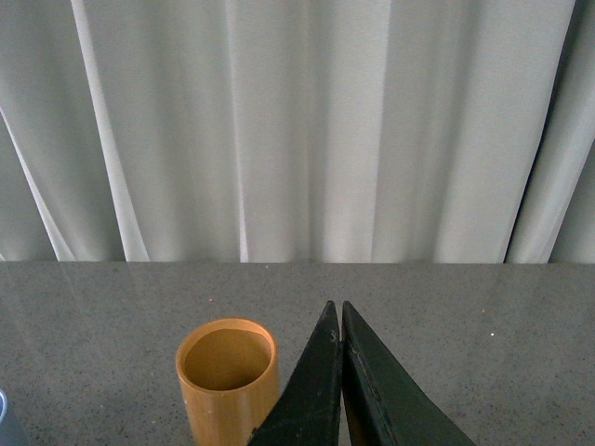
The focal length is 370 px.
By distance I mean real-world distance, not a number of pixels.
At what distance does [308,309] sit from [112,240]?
1.229 feet

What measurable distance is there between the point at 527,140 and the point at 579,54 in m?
0.118

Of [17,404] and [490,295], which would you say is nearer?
[17,404]

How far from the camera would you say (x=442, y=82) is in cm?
50.1

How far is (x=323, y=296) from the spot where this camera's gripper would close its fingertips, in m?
0.464

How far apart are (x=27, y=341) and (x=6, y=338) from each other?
33 millimetres

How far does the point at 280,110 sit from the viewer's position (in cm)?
51.5

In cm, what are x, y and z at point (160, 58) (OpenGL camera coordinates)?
(-18.4, 22.7, -49.2)

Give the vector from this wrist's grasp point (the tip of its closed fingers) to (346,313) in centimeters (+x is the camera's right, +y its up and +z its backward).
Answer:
(0.4, 0.1, 0.7)

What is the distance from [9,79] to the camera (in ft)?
1.625

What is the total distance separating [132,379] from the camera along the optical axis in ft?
1.418

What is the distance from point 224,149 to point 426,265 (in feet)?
1.244

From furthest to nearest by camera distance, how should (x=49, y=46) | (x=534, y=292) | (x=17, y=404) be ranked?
(x=534, y=292)
(x=49, y=46)
(x=17, y=404)

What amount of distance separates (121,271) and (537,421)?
60.7 cm

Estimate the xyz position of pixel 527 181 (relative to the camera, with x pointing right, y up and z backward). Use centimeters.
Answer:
(36.2, 7.3, -58.0)

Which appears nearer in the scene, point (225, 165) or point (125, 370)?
point (125, 370)

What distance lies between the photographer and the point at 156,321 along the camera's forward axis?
1.693ft

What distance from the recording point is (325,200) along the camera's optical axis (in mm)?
590

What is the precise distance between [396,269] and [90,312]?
47.4cm

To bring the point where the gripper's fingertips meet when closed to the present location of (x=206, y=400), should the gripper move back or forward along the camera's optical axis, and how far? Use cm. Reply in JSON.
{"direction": "forward", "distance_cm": 16.8}

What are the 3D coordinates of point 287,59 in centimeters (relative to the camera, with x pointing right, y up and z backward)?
(-1.4, 22.1, -48.6)

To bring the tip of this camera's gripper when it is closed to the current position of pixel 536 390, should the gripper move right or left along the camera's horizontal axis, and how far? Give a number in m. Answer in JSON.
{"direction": "right", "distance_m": 0.260}

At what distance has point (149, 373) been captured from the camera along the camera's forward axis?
1.442ft

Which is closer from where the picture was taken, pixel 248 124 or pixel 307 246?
pixel 248 124

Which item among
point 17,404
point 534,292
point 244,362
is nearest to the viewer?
point 244,362

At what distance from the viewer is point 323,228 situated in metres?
0.616

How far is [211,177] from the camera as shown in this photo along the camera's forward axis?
1.954ft
